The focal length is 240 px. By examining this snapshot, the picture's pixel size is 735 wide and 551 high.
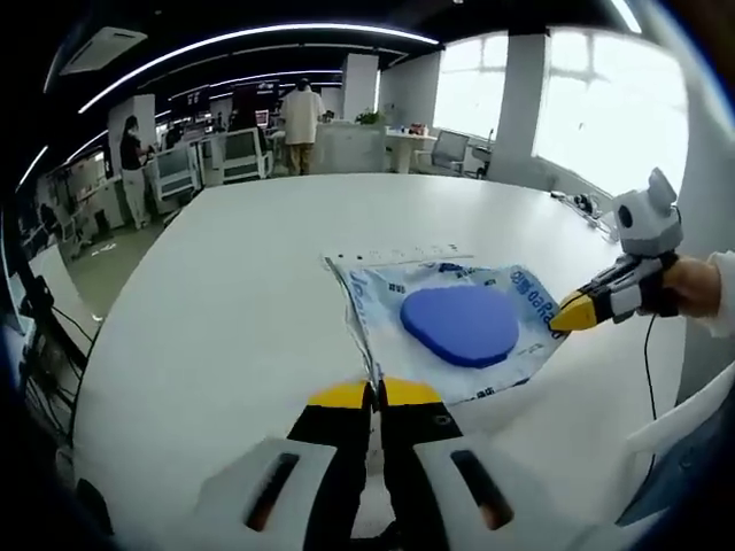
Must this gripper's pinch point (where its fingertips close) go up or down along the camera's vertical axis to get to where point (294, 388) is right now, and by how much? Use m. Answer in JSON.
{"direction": "down", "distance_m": 0.070}

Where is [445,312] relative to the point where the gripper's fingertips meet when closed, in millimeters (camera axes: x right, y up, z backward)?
(51, 23, -38)

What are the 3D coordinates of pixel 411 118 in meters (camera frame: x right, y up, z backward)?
(0.758, 3.250, -4.324)

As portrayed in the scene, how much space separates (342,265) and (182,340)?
0.28 metres

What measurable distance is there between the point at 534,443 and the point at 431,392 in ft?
0.70

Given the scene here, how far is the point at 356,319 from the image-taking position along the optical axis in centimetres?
14.1

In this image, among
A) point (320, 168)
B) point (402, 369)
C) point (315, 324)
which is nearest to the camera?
point (402, 369)

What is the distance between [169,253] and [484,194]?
1.02m

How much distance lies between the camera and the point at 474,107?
8.945 feet

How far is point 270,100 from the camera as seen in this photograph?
232.7 cm

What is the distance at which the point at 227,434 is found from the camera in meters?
0.17

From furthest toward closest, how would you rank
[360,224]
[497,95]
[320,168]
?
[497,95]
[320,168]
[360,224]

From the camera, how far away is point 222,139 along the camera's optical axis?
1.74 meters

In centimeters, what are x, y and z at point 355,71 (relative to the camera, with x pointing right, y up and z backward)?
(-44.5, 442.9, -395.2)

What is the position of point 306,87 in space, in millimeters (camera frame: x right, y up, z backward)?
(-747, 1989, -1960)

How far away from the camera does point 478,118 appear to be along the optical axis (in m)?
2.74

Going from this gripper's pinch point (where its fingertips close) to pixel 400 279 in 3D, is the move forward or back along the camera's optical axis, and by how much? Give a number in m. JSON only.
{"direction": "forward", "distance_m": 0.051}

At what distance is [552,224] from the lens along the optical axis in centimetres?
70.3

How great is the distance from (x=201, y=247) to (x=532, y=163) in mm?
2909

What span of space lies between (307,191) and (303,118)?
6.514 ft

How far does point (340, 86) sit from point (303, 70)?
0.99 metres

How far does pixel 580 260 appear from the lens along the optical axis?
513mm

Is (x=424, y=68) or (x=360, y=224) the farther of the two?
(x=424, y=68)

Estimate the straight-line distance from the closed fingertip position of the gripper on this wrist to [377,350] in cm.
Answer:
1.1

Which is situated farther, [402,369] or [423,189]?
[423,189]

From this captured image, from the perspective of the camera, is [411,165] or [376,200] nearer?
[376,200]

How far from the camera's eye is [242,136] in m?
1.78
